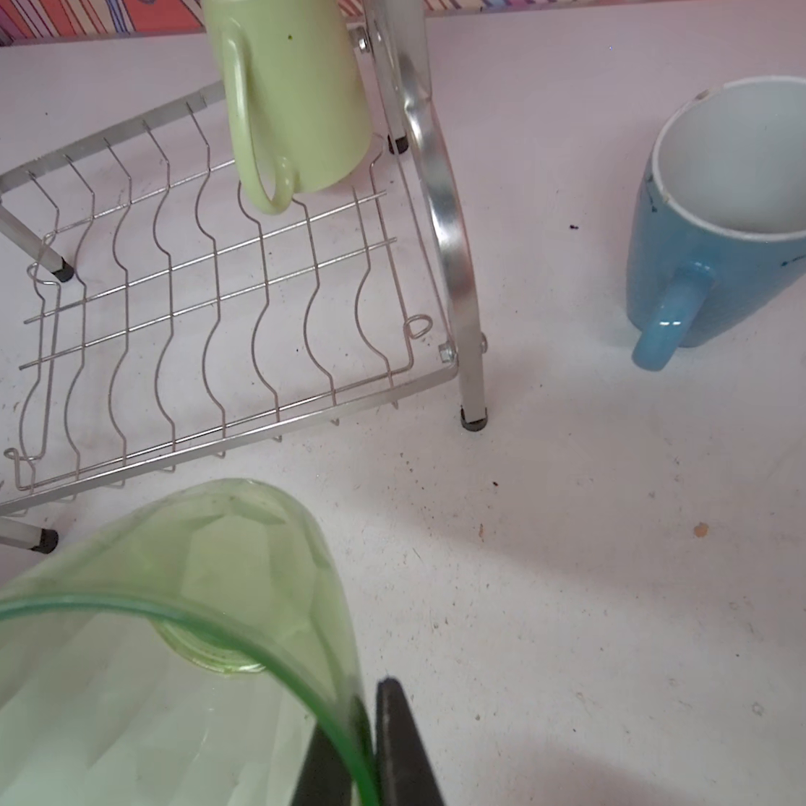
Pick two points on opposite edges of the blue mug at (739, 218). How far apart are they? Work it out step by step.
True size ≈ 8.4 cm
Opposite edges: (665, 124), (790, 282)
Size in the image = √((790 − 665)² + (282 − 124)²) = 201 px
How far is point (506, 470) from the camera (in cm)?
28.4
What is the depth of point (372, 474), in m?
0.30
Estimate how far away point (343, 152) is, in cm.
30.5
